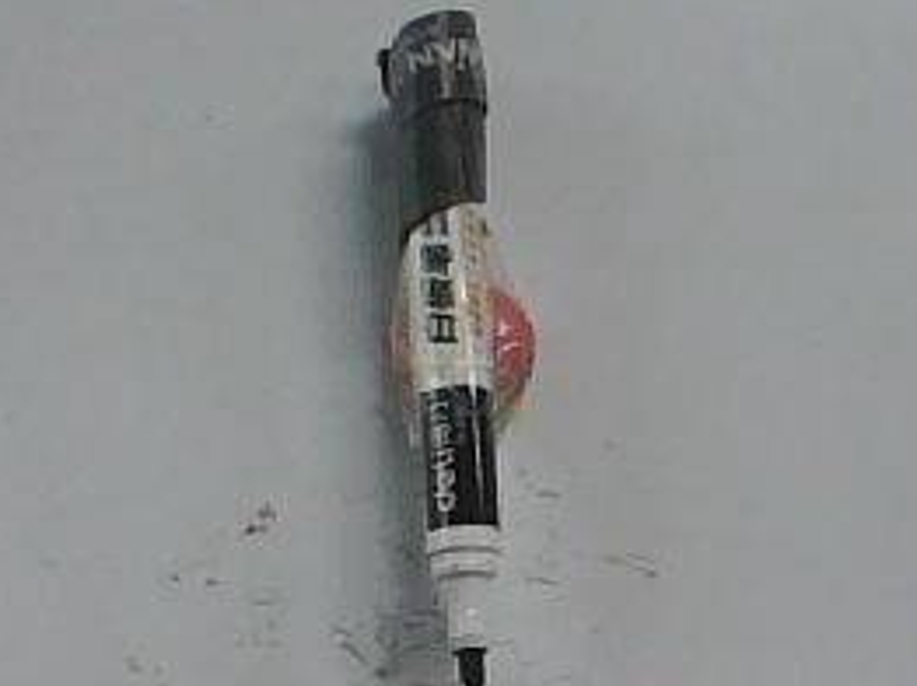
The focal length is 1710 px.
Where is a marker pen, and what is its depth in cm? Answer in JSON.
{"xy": [432, 68], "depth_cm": 33.7}
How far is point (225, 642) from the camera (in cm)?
34.5
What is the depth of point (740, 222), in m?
0.363
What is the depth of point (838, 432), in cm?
35.3
